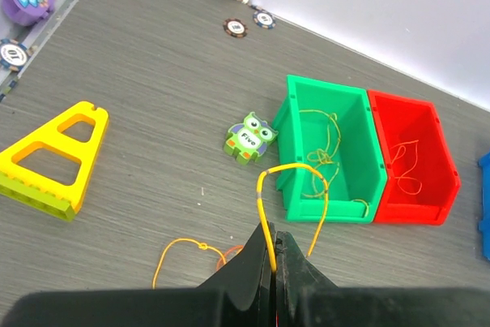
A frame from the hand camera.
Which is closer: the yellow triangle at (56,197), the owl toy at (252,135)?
The nearer one is the yellow triangle.
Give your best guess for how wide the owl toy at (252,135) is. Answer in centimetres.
I'd put it at 5.3 centimetres.
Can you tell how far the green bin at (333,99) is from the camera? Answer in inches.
The camera is 18.9 inches from the green bin at (333,99).
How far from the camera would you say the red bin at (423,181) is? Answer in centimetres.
I'd estimate 52.4 centimetres.
